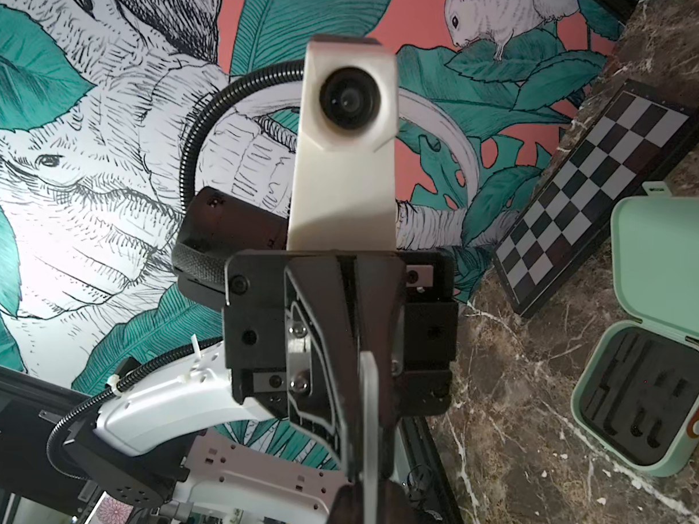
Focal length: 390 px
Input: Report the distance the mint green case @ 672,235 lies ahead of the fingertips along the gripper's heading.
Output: For the fingertips to be even with the mint green case @ 672,235, the arm must advance 9.2 inches.
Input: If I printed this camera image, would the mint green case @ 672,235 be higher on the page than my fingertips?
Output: Yes.
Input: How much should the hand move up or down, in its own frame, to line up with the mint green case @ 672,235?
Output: The up/down offset of the mint green case @ 672,235 from the tool axis, in the end effector's frame, is 1.1 inches down.
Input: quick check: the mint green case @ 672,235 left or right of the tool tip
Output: The lateral correction needed for the mint green case @ 672,235 is to the right.
